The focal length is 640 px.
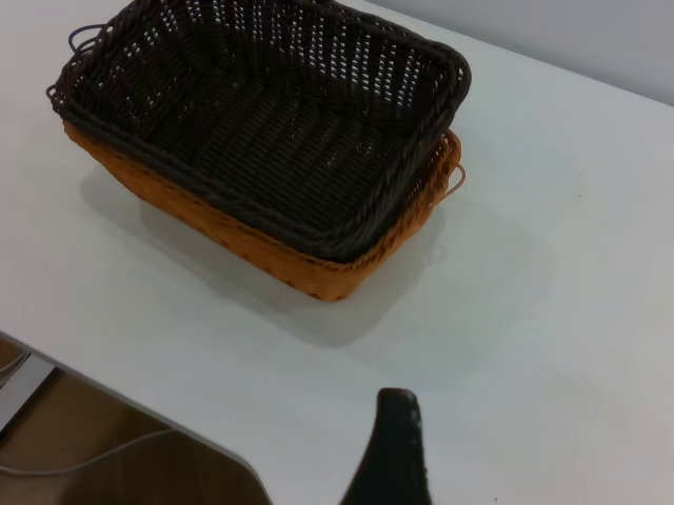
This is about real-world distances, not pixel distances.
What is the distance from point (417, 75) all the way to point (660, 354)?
0.298 metres

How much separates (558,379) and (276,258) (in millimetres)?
240

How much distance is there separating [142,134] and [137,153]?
0.122 metres

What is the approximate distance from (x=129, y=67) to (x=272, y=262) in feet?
0.726

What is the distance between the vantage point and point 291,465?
458 millimetres

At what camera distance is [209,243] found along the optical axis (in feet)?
1.841

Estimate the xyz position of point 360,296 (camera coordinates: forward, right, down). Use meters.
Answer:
(0.539, 0.025, 0.032)

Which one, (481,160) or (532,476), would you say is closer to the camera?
(532,476)

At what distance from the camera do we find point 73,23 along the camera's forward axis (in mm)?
715

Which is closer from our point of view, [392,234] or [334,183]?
[392,234]

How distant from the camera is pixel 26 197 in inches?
22.89

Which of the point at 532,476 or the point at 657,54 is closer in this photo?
the point at 532,476

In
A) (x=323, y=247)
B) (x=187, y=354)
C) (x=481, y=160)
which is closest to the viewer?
(x=323, y=247)

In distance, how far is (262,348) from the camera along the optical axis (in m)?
0.508

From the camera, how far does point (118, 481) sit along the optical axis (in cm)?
110.5

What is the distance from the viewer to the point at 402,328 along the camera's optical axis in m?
0.523

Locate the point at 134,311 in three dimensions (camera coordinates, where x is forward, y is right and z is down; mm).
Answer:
(522, -160, 44)

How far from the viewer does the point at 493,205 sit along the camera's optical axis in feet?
1.966

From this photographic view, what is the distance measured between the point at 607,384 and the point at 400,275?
0.183m

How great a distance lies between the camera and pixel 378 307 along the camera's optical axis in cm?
53.3

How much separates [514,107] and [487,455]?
37.3 cm

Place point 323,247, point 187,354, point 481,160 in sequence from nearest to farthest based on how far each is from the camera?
point 323,247
point 187,354
point 481,160

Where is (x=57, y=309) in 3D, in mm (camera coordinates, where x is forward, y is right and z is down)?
(522, -221, 42)
